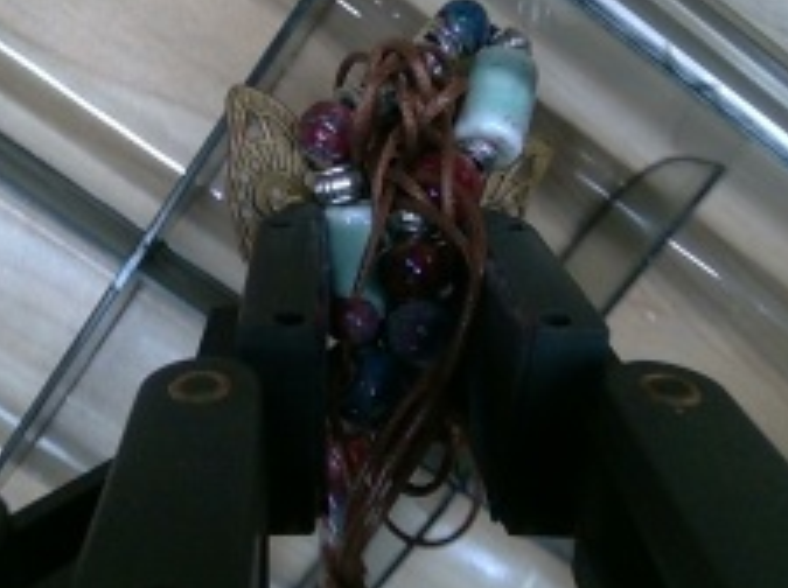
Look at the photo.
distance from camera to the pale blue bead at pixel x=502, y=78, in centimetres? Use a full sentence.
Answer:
Seen from the camera, the pale blue bead at pixel x=502, y=78 lies at a depth of 8.9 cm.
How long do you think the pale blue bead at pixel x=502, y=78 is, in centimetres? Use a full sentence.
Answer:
The estimate for the length of the pale blue bead at pixel x=502, y=78 is 1.2 cm.
